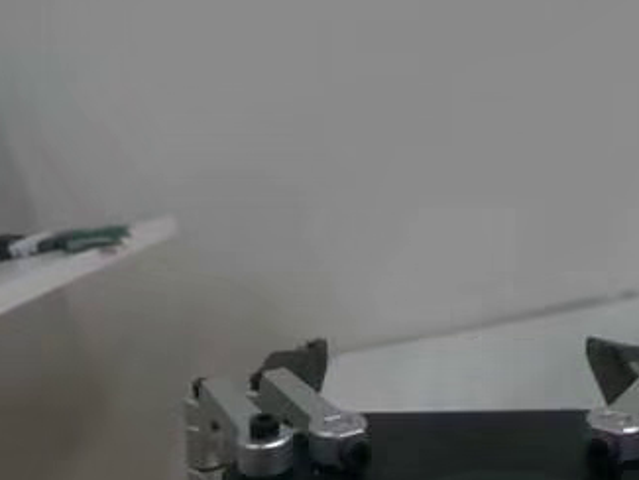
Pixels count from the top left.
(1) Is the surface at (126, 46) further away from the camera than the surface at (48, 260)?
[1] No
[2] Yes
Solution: 2
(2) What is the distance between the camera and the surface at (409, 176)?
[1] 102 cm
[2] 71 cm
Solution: 2
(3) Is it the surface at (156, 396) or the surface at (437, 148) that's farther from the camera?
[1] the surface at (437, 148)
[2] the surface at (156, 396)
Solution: 2
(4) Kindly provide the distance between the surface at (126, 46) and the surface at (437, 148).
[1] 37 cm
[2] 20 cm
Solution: 1
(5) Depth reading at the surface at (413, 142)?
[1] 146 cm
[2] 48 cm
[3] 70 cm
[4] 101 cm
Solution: 3
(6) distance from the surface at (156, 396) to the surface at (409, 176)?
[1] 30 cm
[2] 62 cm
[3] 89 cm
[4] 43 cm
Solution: 4
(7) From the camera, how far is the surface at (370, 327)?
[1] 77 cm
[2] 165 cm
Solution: 1
